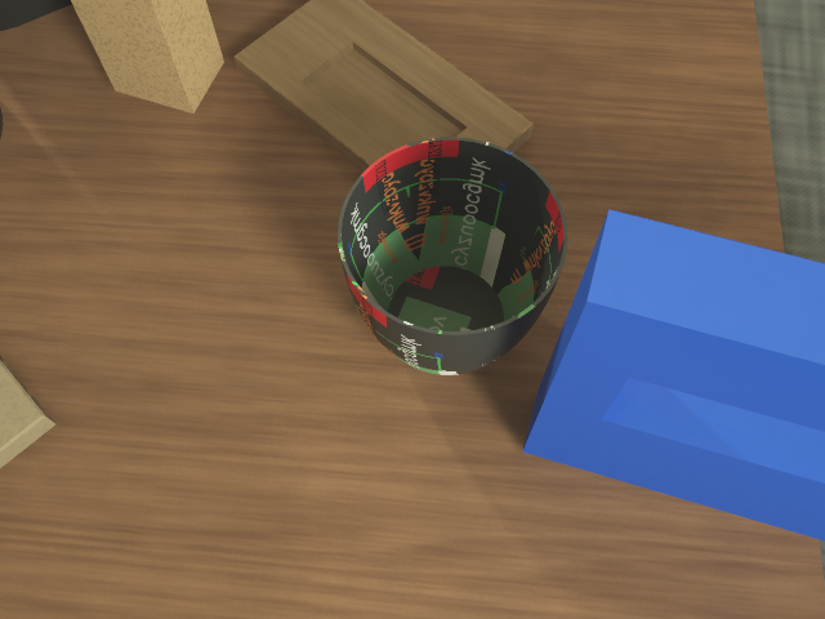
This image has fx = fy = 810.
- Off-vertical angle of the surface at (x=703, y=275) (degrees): 90
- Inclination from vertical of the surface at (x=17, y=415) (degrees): 90
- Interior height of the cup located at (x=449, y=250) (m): 0.059
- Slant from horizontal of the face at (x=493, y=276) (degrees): 67
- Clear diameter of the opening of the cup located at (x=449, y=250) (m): 0.064
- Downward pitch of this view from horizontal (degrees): 64
